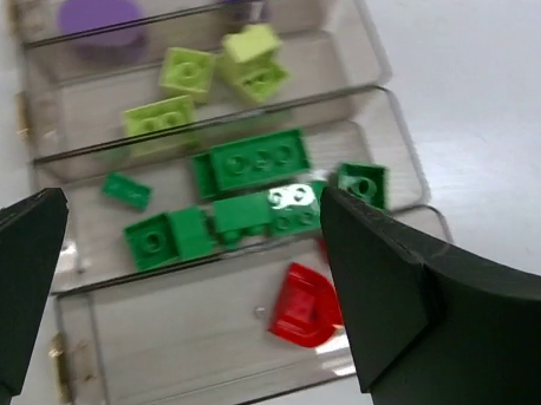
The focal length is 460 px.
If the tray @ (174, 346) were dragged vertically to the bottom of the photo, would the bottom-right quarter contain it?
no
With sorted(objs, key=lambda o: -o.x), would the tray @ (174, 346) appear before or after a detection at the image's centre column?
after
